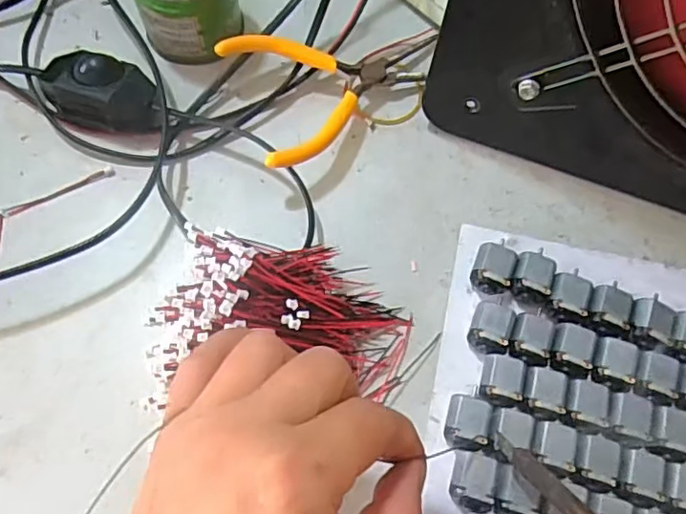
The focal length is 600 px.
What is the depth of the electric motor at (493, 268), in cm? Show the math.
Endpoints: (500, 244), (487, 294)
Real size ≈ 2.6 cm
Size in the image = √((500 − 487)² + (294 − 244)²) = 52 px
Distance from the camera = focal length × real size ÷ size in the image = 600 × 2.6 ÷ 52 = 30.0 cm
